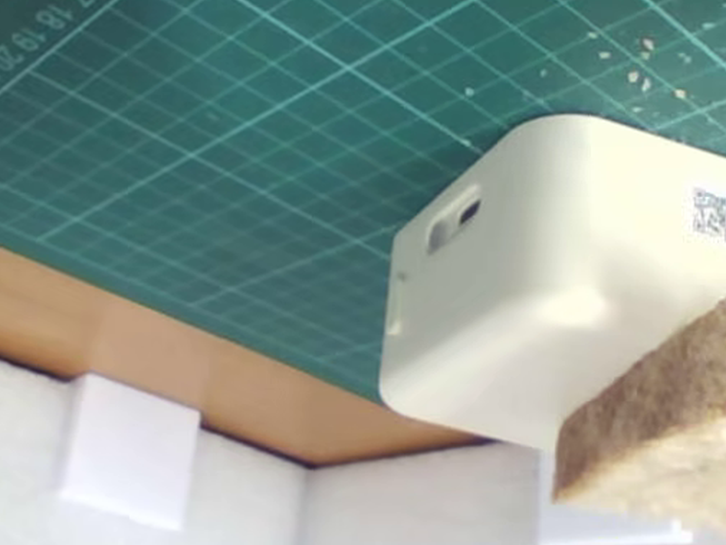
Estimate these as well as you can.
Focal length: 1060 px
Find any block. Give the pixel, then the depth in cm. 616,256, 28.0 cm
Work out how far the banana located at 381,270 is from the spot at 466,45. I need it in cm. Not visible
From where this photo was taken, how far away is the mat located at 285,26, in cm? Around 27.4 cm
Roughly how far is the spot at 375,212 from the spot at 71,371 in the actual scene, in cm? Around 25.5 cm
